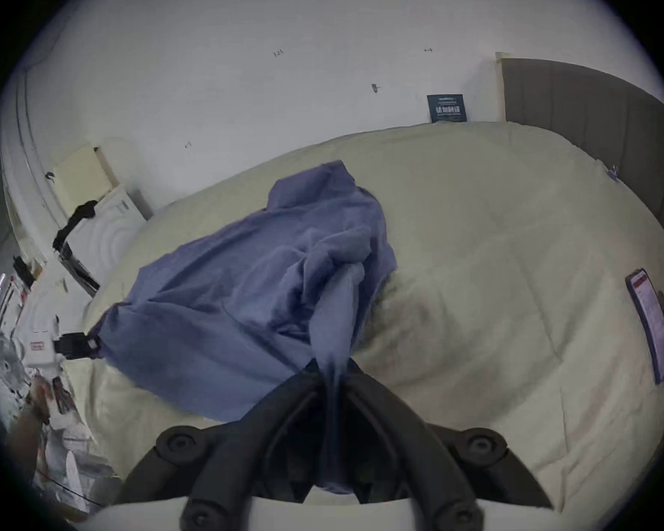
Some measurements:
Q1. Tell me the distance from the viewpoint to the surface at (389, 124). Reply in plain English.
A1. It's roughly 777 mm from the lens.

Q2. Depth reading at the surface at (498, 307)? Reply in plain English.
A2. Roughly 158 mm.

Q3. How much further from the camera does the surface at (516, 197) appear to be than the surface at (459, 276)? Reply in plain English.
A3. 43 mm more distance.

